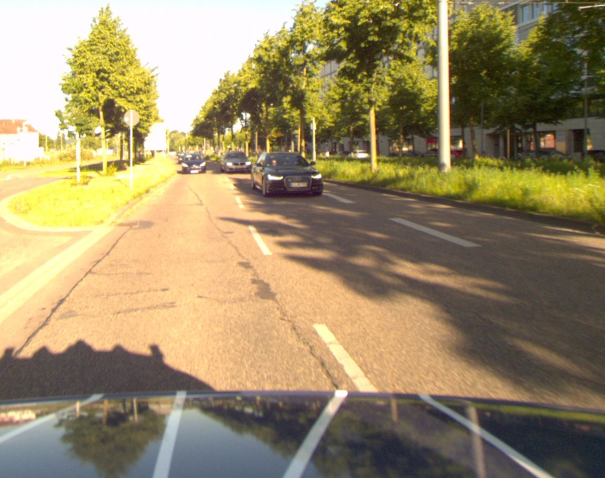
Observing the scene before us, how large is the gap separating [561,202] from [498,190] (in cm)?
144

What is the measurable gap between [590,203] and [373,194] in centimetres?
721

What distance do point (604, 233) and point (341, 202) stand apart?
6.87m

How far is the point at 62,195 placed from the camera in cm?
1525

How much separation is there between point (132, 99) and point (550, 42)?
21215 millimetres

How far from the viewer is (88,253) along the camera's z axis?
7674mm

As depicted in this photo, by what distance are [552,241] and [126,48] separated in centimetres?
2376

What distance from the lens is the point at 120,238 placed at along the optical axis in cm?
906

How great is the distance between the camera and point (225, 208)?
547 inches

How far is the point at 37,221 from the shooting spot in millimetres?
10037

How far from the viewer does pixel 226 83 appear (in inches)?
1840

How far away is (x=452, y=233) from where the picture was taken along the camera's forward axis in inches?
392

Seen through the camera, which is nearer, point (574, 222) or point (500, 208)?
point (574, 222)

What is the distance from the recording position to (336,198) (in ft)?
53.4

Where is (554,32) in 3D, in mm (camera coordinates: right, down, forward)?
(11054, -9527, 23839)

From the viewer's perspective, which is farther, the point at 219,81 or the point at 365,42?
the point at 219,81

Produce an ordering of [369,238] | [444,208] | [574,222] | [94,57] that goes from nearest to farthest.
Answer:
[369,238]
[574,222]
[444,208]
[94,57]

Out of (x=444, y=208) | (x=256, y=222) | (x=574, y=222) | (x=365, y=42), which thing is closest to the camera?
(x=574, y=222)

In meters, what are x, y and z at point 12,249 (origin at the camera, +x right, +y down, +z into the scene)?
(-5.18, 0.29, 7.65)

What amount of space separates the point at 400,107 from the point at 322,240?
3466 centimetres

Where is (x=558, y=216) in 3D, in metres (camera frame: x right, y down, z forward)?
(4.52, -0.54, 10.37)

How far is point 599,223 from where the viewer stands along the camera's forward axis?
9516 millimetres

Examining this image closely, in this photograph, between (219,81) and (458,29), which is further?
(219,81)
